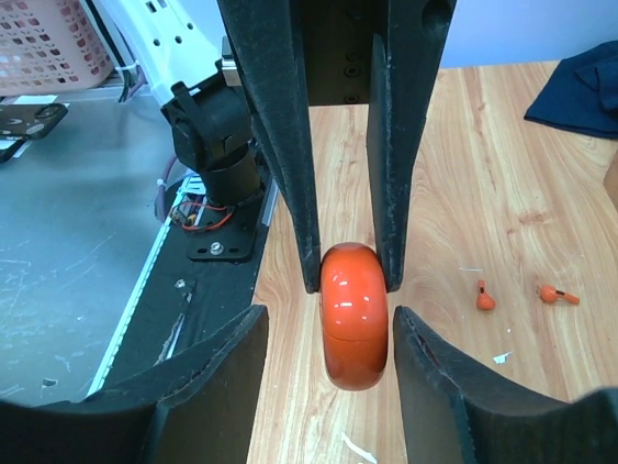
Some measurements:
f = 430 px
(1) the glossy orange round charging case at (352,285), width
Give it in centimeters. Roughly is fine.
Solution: 2 cm
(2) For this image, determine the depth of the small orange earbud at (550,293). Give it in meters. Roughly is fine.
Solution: 0.37 m
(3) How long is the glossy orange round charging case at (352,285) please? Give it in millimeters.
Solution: 45 mm
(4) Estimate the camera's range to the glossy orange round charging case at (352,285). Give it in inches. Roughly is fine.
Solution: 5 in
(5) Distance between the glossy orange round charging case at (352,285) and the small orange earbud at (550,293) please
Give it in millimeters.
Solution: 304 mm
